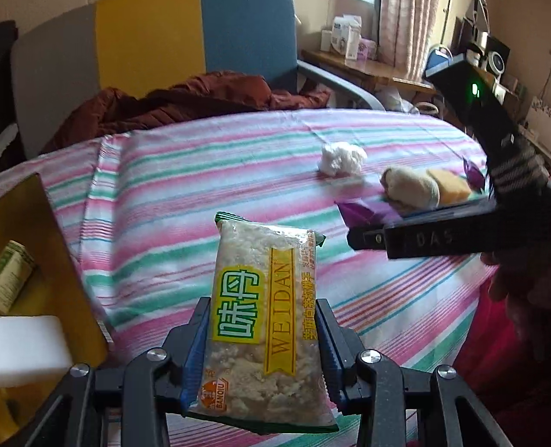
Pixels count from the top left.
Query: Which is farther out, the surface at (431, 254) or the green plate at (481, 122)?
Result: Not found.
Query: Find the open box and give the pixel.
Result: (47, 233)
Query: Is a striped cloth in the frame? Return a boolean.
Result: True
